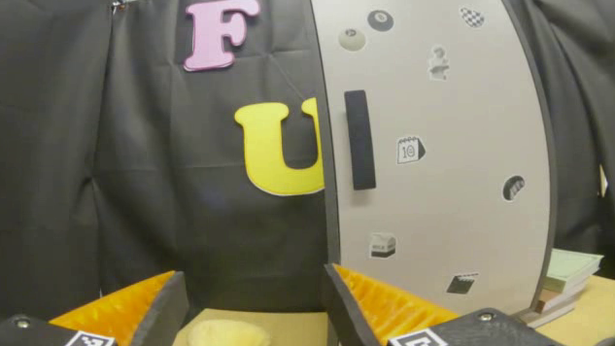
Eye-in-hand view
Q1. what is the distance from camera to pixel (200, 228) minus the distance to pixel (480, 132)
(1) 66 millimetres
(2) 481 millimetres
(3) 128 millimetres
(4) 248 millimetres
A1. (2)

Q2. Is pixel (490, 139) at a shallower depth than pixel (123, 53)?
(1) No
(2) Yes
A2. (2)

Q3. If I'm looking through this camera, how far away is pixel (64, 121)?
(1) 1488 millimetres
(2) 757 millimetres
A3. (2)

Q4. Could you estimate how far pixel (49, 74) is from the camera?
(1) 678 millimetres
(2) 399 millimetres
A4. (1)

